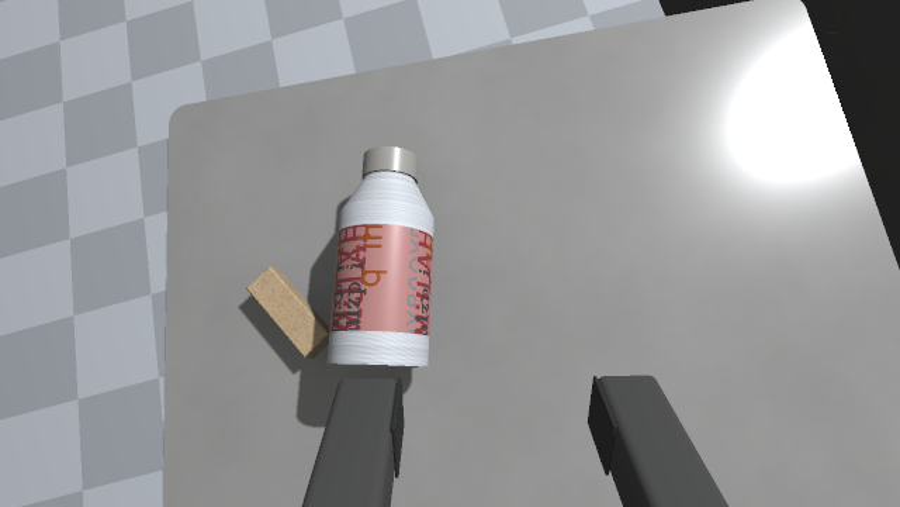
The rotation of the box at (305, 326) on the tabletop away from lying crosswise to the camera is 46°.
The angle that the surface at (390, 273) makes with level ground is 22°.
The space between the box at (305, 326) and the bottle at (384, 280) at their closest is 0.8 centimetres.
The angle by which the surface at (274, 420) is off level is 0°.
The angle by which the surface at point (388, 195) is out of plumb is 59°.
